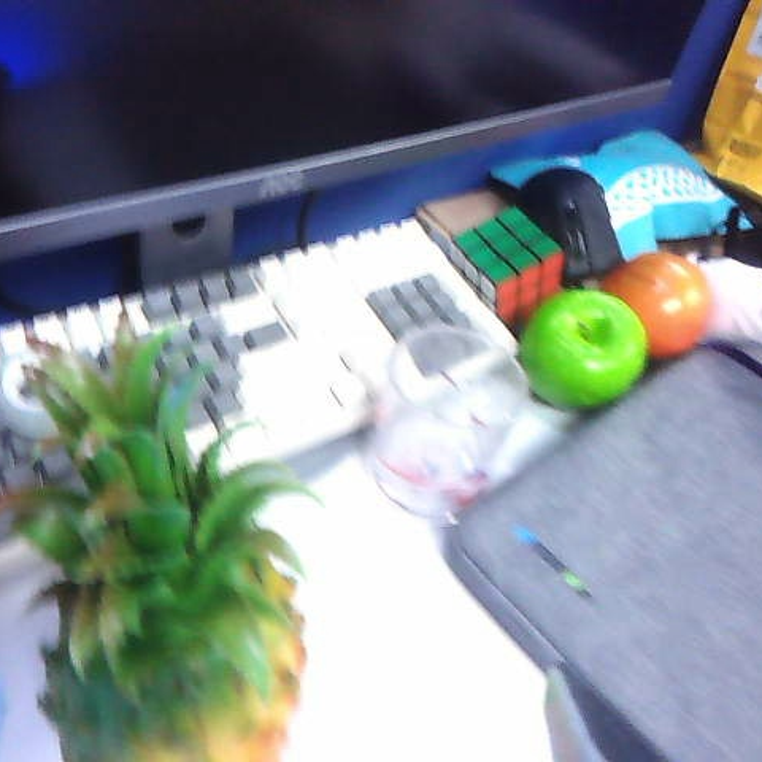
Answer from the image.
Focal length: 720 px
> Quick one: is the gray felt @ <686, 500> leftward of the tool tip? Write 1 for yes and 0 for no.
0
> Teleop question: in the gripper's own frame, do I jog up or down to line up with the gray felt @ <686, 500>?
down
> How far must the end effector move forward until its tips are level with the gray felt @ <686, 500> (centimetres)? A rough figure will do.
28 cm
